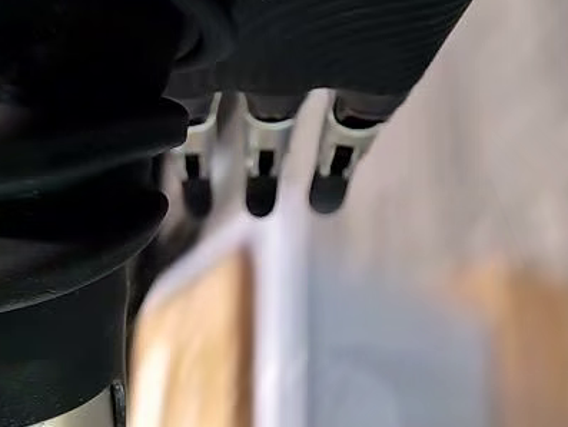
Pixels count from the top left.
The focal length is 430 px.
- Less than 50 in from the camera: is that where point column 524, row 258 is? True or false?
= true
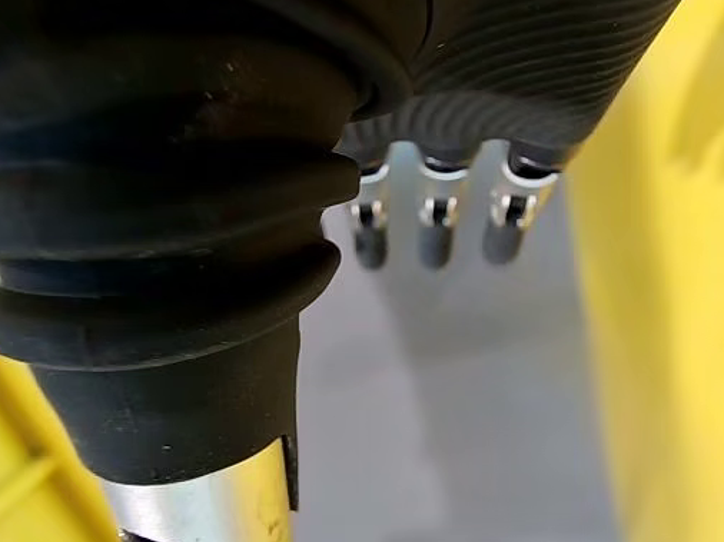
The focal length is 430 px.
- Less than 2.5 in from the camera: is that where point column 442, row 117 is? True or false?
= false
